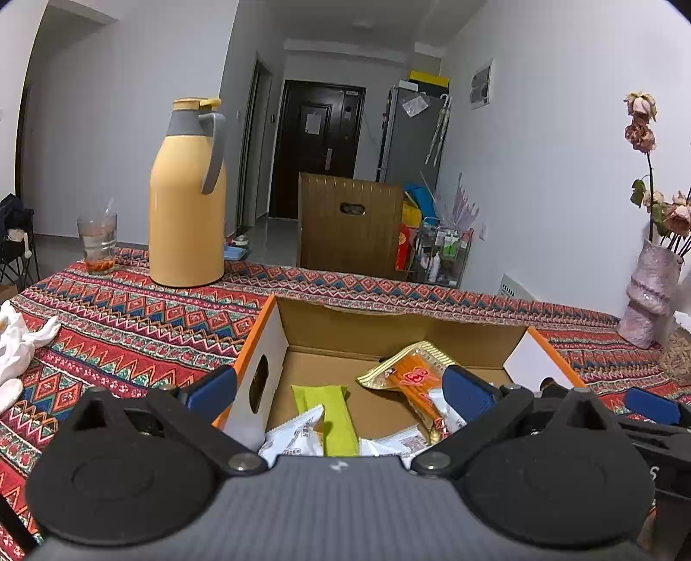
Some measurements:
Question: Can you tell how far the spot at pixel (113, 106) is from the camera? No need to be exact.
Answer: about 7 feet

Question: Quick check: how far is the spot at pixel (272, 154) from the spot at pixel (483, 200)? No need to be exact.
Answer: about 11 feet

Question: quick check: the spot at pixel (483, 200) or the spot at pixel (418, 170) closer to cam?
Answer: the spot at pixel (483, 200)

